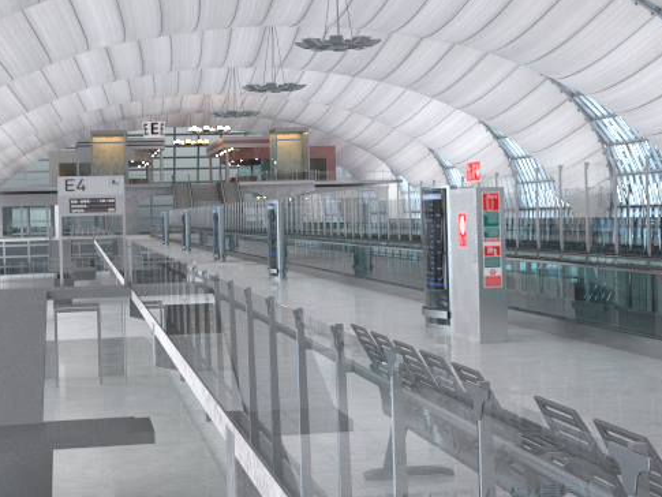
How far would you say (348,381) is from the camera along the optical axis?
16.8 ft

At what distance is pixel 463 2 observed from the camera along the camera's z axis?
203 ft

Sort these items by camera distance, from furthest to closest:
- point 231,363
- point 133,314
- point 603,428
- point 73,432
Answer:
point 133,314
point 73,432
point 231,363
point 603,428

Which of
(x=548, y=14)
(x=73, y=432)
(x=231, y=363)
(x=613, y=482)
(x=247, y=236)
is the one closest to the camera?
(x=613, y=482)

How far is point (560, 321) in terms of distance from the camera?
1480 cm

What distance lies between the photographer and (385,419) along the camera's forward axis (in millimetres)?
4521

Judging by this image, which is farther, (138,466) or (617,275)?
(138,466)

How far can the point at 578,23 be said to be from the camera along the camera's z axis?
62.8 m

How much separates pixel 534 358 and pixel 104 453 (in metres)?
23.3

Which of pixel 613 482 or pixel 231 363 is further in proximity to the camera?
pixel 231 363

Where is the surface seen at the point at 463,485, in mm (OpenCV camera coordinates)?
(391, 701, 3619)

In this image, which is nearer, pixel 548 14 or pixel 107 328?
pixel 107 328

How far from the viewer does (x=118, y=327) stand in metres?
48.0

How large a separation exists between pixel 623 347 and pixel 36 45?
5036 centimetres

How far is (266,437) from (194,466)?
25031mm

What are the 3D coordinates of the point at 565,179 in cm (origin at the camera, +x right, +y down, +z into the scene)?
(359, -106, 1860)

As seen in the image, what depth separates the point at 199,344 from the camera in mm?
11560

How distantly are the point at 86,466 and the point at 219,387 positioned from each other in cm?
2331

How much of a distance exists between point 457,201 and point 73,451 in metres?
22.4

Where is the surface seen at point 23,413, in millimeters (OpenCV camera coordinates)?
(-5623, 3009, 22115)

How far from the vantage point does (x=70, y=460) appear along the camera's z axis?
108 ft

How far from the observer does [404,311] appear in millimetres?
18831

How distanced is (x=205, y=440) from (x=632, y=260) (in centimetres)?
2229
